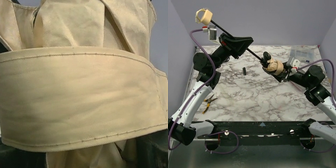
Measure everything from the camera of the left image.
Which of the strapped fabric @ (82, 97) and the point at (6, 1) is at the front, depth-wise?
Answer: strapped fabric @ (82, 97)
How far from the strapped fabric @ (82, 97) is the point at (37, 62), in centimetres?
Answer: 2.3
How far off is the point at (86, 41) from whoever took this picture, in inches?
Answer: 4.1
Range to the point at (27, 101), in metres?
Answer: 0.086
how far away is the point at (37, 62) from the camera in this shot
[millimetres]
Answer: 85
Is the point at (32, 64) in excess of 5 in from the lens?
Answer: No.
